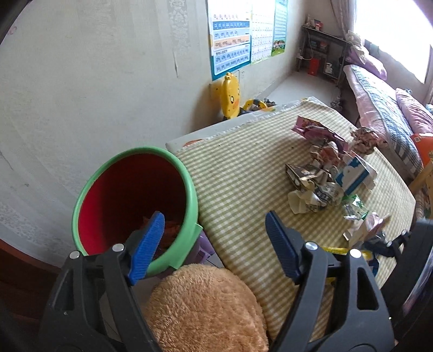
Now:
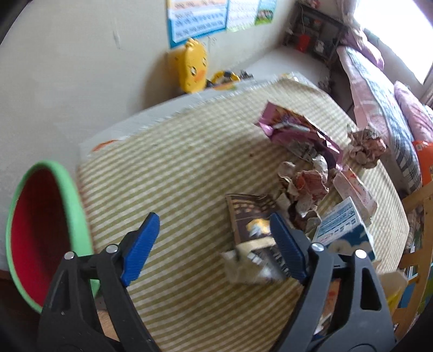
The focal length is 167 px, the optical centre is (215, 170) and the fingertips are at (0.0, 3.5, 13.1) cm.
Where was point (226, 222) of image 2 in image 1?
[287, 180]
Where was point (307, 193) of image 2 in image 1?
[328, 160]
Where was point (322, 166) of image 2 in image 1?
[334, 146]
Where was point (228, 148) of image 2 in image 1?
[279, 144]
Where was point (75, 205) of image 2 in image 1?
[188, 175]
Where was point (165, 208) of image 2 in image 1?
[249, 175]
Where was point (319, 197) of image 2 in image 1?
[335, 163]
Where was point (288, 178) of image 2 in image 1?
[316, 152]
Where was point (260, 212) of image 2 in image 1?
[305, 169]
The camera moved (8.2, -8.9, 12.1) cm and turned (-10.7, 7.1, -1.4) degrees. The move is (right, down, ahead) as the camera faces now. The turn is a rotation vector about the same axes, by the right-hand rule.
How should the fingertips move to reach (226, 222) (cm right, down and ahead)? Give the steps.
Same point in image 1: (287, 180)
Lens distortion: small
With the camera's turn undone = (287, 180) rotated by (10.7, -7.1, 1.4) degrees = (264, 150)
Shift in y = 150 - 222 = -72 px
Pixels from centre = 150 - 170 = -20 px
Depth = (focal length * move down - pixels from centre * move ahead) / shift = (167 * (-8.9) - (-20) * 12.1) / (-72) = (-1486.3 - (-242)) / (-72) = -1244.3 / (-72) = 17.3 cm
Right of the camera ≈ 1.2 cm
Down from the camera ≈ 5.6 cm
From the fingertips = (right, down, depth) - fingertips = (1.2, 5.6, 17.3) - (0.0, 3.5, 13.1) = (1.2, 2.1, 4.2) cm
Between the fingers? no
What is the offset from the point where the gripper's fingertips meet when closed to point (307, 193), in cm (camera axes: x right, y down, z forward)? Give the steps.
Same point in image 1: (328, 160)
Lens distortion: too large to triangulate
Estimated depth ≈ 15.3 cm
Right of the camera ≈ 9.6 cm
Down from the camera ≈ 2.4 cm
From the fingertips = (right, down, depth) - fingertips = (9.6, 2.4, 15.3) - (0.0, 3.5, 13.1) = (9.6, -1.1, 2.2) cm
Between the fingers? no
